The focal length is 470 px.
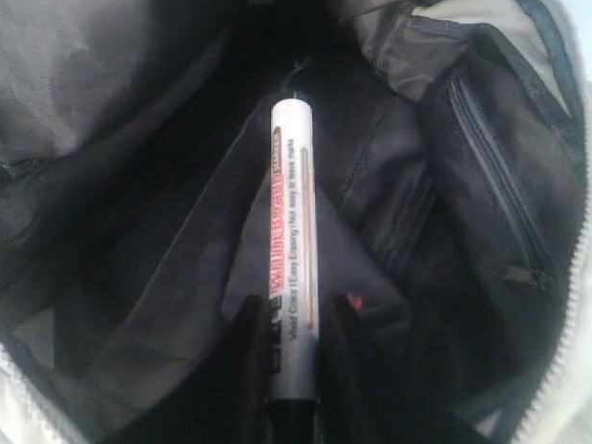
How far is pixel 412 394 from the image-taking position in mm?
77

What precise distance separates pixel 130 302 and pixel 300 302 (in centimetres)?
20.9

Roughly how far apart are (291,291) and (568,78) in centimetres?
22.5

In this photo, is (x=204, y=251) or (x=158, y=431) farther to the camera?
(x=204, y=251)

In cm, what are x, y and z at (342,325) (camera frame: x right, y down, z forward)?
(1.0, 2.1, 10.0)

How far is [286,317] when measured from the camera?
10.5 centimetres

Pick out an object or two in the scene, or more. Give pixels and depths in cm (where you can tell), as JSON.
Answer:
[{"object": "inner zip pocket", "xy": [493, 172]}, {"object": "marker", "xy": [293, 248], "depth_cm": 11.2}]

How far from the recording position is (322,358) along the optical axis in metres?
0.10

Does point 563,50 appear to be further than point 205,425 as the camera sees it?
Yes

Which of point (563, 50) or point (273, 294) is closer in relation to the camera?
point (273, 294)

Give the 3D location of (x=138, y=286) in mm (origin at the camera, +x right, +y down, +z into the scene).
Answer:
(-97, 40, 292)

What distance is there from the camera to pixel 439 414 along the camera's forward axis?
72mm

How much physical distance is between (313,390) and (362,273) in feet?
0.60

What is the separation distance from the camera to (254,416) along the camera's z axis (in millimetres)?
71

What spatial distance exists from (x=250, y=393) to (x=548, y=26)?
0.28 metres

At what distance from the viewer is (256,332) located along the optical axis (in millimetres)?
95

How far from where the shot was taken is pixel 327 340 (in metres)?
0.10

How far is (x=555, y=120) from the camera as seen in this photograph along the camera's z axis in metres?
0.26
